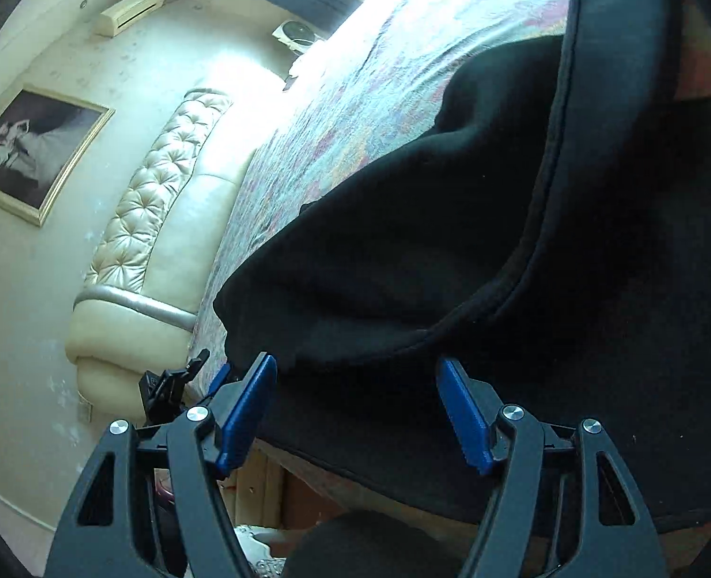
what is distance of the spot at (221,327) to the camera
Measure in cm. 64.3 cm
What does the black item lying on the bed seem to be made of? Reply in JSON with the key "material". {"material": "fabric"}
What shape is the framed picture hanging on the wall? Rectangular
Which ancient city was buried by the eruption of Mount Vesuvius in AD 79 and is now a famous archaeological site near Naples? The city was Pompeii.
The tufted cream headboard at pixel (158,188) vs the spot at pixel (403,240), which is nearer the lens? the spot at pixel (403,240)
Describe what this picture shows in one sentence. A gripper with blue-padded fingers is held over black cloth on a bed with a patterned cover, in a tilted view of a bedroom with a cream headboard and a framed picture on the wall.
